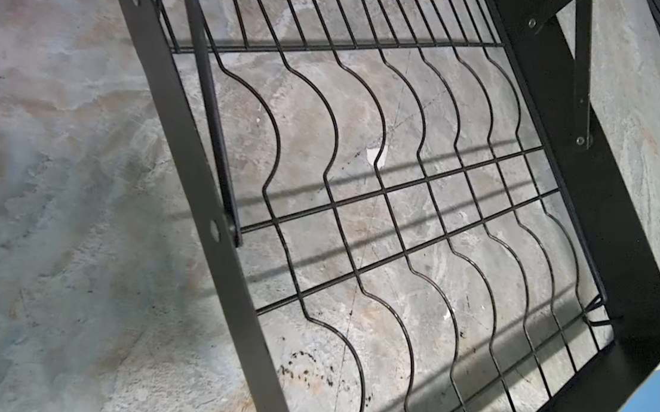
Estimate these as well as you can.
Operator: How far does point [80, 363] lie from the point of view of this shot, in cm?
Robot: around 18.1 centimeters
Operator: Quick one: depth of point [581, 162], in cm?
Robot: around 28.4 centimeters
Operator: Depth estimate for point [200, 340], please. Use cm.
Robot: around 19.9 centimeters
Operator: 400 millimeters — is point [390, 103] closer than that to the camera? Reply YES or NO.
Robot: YES
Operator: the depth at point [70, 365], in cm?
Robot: around 18.0 centimeters
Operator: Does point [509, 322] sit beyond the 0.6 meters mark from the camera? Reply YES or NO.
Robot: NO
